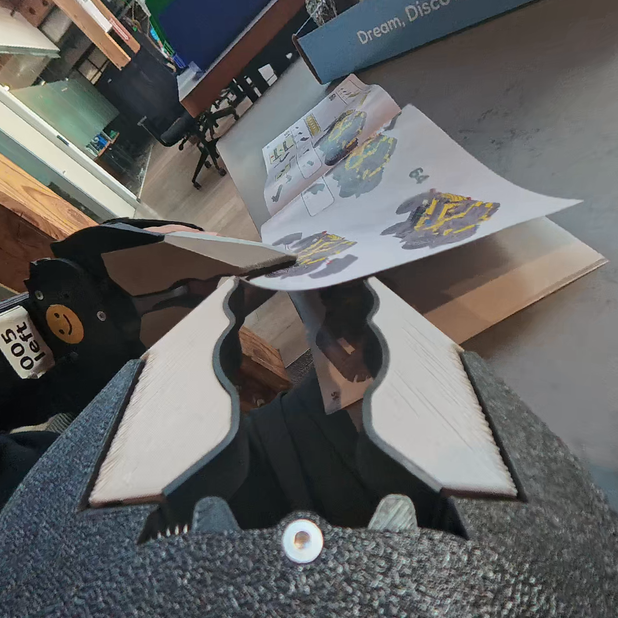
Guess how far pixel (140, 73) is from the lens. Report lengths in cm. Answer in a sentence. Pixel (140, 73) sits 307.0 centimeters from the camera.
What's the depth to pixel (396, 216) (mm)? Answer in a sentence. The estimated depth of pixel (396, 216) from the camera is 187 millimeters.
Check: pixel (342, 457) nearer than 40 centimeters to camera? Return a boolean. true
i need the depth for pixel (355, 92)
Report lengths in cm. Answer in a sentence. Pixel (355, 92) sits 35.5 centimeters from the camera.
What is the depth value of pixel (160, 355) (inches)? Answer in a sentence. Pixel (160, 355) lies at roughly 3.6 inches from the camera.
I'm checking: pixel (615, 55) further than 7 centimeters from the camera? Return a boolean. true
